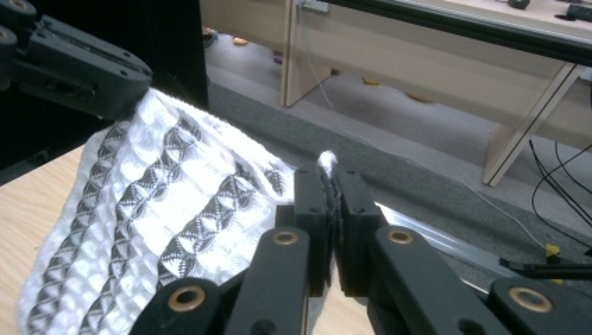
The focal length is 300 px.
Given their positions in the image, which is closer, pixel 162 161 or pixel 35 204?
pixel 162 161

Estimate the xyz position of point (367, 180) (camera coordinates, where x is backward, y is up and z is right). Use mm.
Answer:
(-1456, -64, 347)

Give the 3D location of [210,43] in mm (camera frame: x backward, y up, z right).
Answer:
(-2497, 1020, -704)

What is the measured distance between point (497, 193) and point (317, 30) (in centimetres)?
118.9

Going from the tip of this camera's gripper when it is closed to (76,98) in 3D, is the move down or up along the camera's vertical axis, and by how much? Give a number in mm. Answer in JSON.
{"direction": "up", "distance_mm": 34}

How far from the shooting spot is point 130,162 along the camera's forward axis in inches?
4.50

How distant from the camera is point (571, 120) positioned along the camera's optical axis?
1185mm

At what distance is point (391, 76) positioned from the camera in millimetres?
1450

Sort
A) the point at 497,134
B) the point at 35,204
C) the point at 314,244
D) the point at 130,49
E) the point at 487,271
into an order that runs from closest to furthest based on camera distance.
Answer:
the point at 314,244 < the point at 35,204 < the point at 487,271 < the point at 130,49 < the point at 497,134

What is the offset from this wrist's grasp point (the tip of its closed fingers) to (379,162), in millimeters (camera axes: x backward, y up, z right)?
(-1443, 31, 419)

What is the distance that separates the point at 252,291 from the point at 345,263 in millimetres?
33

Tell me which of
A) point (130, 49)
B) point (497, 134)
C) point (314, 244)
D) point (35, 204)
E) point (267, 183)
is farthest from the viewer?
point (497, 134)

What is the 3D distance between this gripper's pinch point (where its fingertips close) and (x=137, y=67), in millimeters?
92

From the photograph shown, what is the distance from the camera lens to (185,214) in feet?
0.33

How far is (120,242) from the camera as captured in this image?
0.346ft

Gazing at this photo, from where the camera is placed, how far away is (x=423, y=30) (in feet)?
4.14

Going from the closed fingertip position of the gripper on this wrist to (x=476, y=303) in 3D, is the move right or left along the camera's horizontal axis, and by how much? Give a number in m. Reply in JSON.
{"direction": "right", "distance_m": 0.021}

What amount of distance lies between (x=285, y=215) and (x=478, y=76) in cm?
145.5

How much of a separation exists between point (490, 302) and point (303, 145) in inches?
61.54

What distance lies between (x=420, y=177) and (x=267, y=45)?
1116 millimetres

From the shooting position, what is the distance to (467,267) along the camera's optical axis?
1.16 metres

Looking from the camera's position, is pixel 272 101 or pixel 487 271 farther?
pixel 272 101

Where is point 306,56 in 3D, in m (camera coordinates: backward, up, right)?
(-1.645, 0.602, 0.060)

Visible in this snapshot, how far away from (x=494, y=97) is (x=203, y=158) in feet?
4.86

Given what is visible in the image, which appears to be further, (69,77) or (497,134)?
(497,134)

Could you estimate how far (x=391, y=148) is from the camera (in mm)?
1646

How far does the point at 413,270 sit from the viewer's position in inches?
2.23
